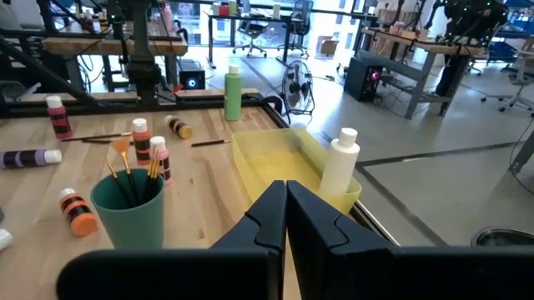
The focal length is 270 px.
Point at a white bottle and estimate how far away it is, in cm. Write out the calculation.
Position in the image: (344, 151)
Opposite edges: (326, 159), (353, 167)
Size in the image = √((353 − 326)² + (167 − 159)²) = 28 px
Actual size ≈ 4.7 cm
Distance from the camera = focal length × actual size / size in the image = 270 × 4.7 / 28 = 45.3 cm
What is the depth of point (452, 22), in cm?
303.6
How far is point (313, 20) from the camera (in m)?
5.031
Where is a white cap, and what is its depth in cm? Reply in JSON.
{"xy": [139, 122], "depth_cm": 55.4}
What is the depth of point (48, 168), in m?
0.546
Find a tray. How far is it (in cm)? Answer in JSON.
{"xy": [279, 154], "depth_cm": 67.7}
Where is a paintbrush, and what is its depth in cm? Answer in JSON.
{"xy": [113, 174], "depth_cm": 36.2}
